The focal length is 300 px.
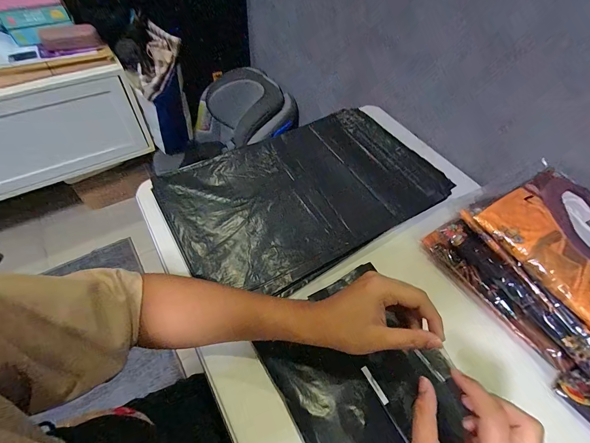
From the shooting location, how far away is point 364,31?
2.838ft

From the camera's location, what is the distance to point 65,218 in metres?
1.401

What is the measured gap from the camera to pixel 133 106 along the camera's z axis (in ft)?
3.643

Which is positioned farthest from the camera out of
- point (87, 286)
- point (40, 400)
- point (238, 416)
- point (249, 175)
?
point (249, 175)

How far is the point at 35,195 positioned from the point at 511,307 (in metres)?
1.729

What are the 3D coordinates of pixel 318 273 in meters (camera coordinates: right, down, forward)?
(0.037, 0.081, 0.467)

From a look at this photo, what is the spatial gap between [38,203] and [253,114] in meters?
1.053

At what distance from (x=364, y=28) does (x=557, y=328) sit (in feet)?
2.886

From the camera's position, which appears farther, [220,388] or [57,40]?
[57,40]

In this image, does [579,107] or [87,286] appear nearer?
[87,286]

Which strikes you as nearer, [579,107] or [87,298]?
[87,298]

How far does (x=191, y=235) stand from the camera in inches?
19.14

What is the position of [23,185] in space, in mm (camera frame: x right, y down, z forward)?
(-986, -130, 1092)

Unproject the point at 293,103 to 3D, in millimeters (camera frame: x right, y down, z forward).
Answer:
(-7, -435, 1112)

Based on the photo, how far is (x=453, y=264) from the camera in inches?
18.50

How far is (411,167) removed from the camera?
58.9 cm

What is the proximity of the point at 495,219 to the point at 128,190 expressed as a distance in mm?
1496

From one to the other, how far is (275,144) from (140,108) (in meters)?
0.761

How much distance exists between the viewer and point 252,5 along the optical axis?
0.942 meters

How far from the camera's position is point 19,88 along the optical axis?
3.161 ft

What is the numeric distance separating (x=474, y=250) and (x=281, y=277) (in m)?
0.288

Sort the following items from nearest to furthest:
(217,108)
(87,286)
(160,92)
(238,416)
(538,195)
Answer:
1. (87,286)
2. (238,416)
3. (538,195)
4. (160,92)
5. (217,108)

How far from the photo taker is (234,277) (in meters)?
0.441
